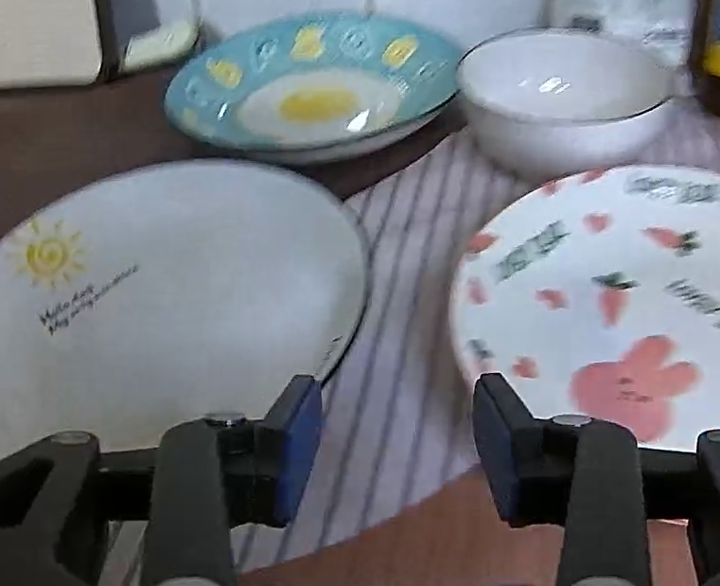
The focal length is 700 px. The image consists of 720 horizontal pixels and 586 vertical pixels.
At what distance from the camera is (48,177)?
1.409 ft

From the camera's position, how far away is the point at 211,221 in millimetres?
347

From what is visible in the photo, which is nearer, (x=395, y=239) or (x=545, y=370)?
(x=545, y=370)

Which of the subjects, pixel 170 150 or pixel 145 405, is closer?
pixel 145 405

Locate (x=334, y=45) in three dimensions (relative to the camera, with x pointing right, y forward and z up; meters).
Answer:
(-0.020, 0.502, 0.184)

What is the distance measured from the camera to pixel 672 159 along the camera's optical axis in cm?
38.0

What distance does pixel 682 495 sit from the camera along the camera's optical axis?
0.087 m

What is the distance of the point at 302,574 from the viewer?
0.220 metres

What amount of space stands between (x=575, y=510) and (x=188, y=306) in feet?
0.900

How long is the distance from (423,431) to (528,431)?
16.4 cm

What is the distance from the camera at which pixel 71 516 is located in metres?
0.073

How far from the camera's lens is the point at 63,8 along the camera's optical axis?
0.497 meters

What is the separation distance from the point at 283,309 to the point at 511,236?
0.107 meters

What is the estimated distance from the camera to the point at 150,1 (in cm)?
54.3

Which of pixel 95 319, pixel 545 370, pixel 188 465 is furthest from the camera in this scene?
pixel 95 319

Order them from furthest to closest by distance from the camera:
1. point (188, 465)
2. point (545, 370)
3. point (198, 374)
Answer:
point (198, 374) > point (545, 370) > point (188, 465)

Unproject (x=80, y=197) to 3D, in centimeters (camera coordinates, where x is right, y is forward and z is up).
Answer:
(-15.0, 35.4, 4.9)

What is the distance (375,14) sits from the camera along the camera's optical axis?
507 millimetres

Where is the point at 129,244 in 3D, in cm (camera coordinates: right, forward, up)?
(-11.9, 34.8, 2.3)

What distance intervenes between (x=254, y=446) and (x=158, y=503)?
0.026 m

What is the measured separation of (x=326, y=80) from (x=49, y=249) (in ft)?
0.775

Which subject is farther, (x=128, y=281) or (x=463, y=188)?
(x=463, y=188)

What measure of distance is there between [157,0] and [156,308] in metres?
0.341
